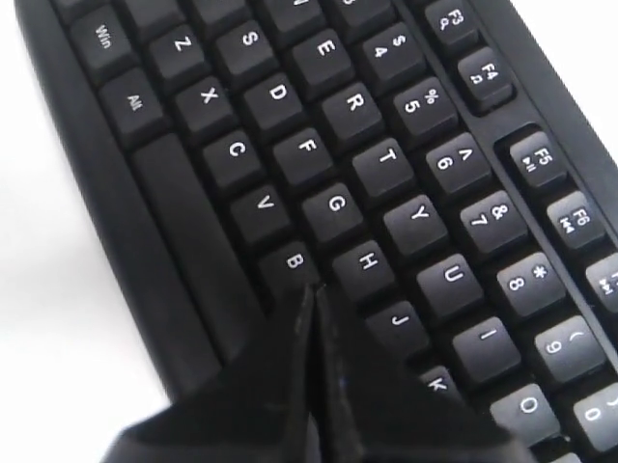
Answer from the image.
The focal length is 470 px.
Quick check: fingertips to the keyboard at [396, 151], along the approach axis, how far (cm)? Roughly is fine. The approach-axis offset between the TCP and the keyboard at [396, 151] is 3 centimetres.
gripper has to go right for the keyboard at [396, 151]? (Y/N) Y
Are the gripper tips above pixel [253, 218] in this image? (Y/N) N.
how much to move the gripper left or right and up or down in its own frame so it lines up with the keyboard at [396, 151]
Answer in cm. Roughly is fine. To line the gripper up with the keyboard at [396, 151] in its own frame, it should move 2 centimetres to the right and 4 centimetres up.
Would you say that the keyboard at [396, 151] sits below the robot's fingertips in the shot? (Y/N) N.
